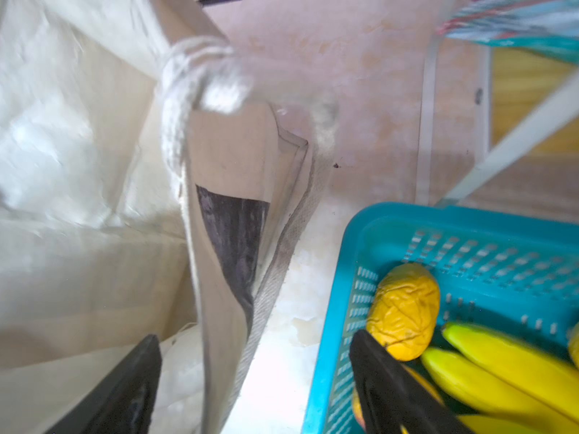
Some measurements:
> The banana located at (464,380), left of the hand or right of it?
right
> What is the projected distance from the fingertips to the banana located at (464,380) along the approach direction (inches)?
2.1
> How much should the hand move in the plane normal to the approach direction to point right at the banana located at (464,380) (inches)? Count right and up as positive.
(6.7, -4.6)
